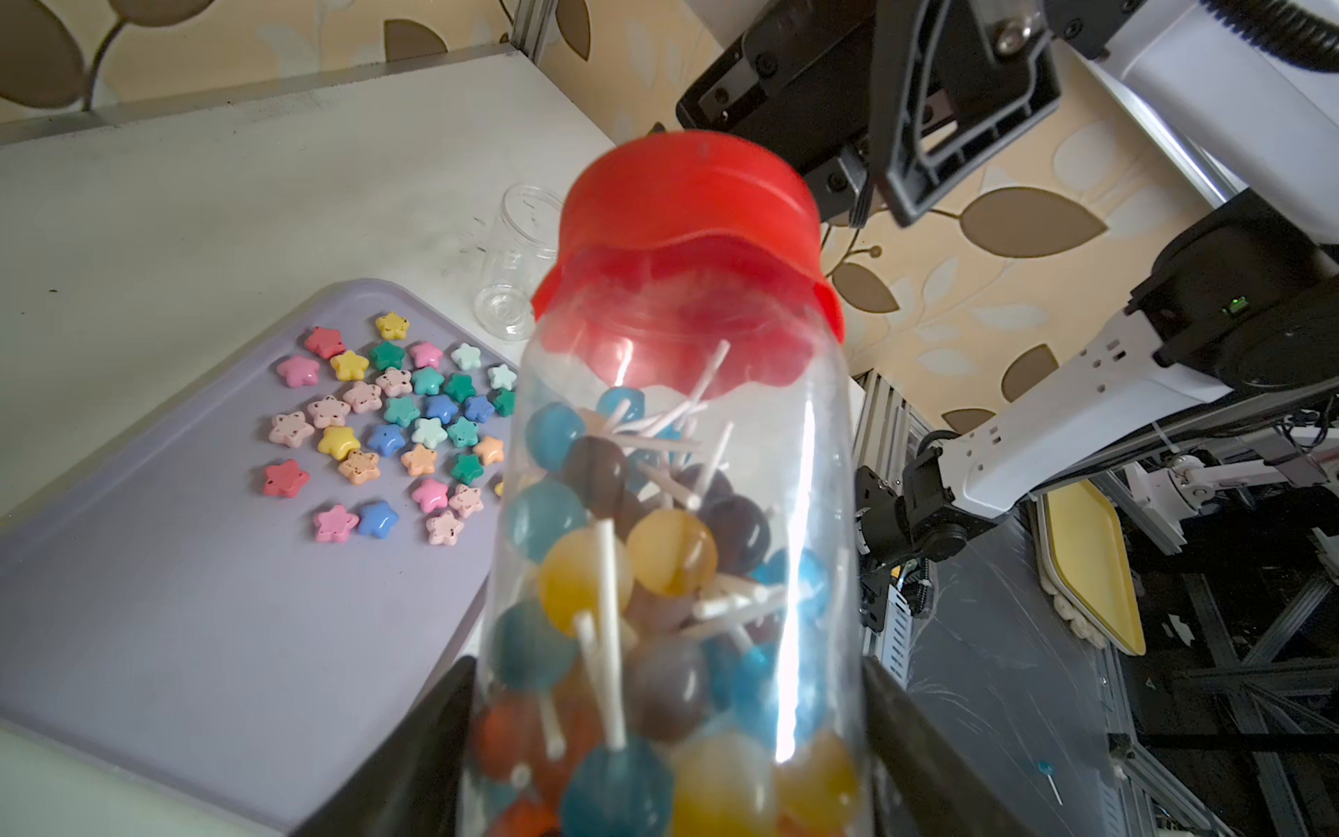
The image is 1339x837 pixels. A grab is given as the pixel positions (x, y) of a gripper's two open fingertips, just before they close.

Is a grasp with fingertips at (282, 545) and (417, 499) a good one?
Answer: No

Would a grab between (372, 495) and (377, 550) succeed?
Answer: Yes

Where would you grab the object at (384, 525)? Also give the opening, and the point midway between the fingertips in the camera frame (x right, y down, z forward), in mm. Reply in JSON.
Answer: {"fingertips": [[342, 557], [345, 497]], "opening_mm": 38, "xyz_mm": [-214, 68, 308]}

